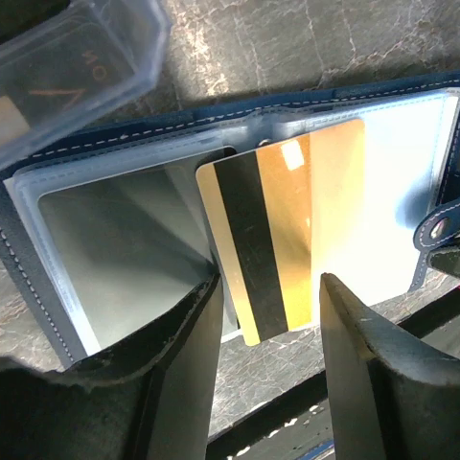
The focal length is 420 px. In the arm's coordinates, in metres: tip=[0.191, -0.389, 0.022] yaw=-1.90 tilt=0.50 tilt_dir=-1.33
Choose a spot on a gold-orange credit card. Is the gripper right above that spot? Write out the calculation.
Gold-orange credit card: pixel (282, 191)
Where the gripper would land: (267, 278)
Error right in the picture ≈ 0.006 m
Error up in the picture ≈ 0.036 m
Picture right, in the arm's axes = (cos(yaw), sin(yaw)) = (cos(-1.90), sin(-1.90)) = (-0.323, -0.946)
Picture up, in the arm's axes = (-sin(yaw), cos(yaw)) = (0.946, -0.323)
Move = error right · picture right + error up · picture up = 0.006 · (-0.323, -0.946) + 0.036 · (0.946, -0.323) = (0.032, -0.017) m
New position = tip + move = (0.191, -0.389) + (0.032, -0.017) = (0.223, -0.406) m
Distance to move = √(0.032² + (-0.017)²) = 0.036 m
Lined up (within 0.02 m)? 0.036 ≥ 0.02, so no
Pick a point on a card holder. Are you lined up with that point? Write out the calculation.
Card holder: pixel (44, 203)
Where the gripper would land: (267, 278)
Error right in the picture ≈ -0.061 m
Error up in the picture ≈ 0.045 m
Picture right, in the arm's axes = (cos(yaw), sin(yaw)) = (cos(-1.90), sin(-1.90)) = (-0.323, -0.946)
Picture up, in the arm's axes = (-sin(yaw), cos(yaw)) = (0.946, -0.323)
Move = error right · picture right + error up · picture up = -0.061 · (-0.323, -0.946) + 0.045 · (0.946, -0.323) = (0.062, 0.043) m
New position = tip + move = (0.191, -0.389) + (0.062, 0.043) = (0.253, -0.346) m
Distance to move = √(0.062² + 0.043²) = 0.075 m
Lined up (within 0.02 m)? 0.075 ≥ 0.02, so no
